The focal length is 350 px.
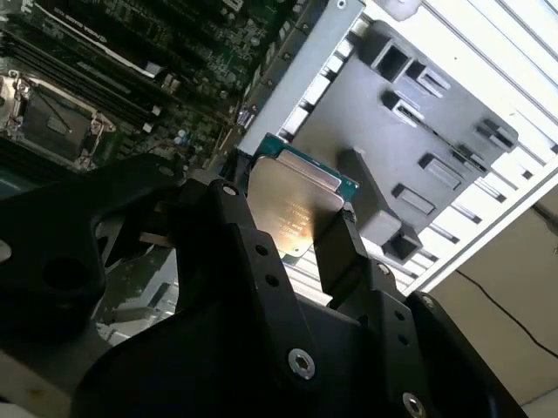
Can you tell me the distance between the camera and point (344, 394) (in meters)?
0.068

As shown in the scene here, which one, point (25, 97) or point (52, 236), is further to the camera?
point (25, 97)

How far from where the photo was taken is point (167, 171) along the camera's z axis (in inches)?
4.18

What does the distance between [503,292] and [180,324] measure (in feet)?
6.462

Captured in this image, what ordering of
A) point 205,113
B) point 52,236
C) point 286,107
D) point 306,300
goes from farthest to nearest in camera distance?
point 205,113
point 286,107
point 306,300
point 52,236

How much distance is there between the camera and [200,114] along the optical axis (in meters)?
0.353

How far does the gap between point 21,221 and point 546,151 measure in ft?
1.680

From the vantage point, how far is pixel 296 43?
215mm

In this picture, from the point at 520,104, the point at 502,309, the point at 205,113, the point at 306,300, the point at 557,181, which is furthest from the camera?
the point at 502,309

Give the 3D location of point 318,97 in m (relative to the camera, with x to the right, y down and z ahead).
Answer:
(0.043, -0.118, 0.367)

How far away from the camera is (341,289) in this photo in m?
0.126

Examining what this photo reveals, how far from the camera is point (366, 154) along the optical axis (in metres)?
0.398

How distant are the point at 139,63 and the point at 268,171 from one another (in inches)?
7.40

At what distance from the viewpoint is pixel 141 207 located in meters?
0.094

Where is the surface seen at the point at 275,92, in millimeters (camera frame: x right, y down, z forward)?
(-2, -66, 196)

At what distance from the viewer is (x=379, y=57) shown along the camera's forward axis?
1.017 ft

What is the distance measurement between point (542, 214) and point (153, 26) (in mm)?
709

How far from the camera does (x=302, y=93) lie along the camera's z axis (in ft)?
0.643

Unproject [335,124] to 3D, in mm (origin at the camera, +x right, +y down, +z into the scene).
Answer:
(63, -92, 379)

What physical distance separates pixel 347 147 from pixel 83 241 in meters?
0.354

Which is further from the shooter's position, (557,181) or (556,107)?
(557,181)

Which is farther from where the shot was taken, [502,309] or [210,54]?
[502,309]

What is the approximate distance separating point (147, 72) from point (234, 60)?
0.303 feet
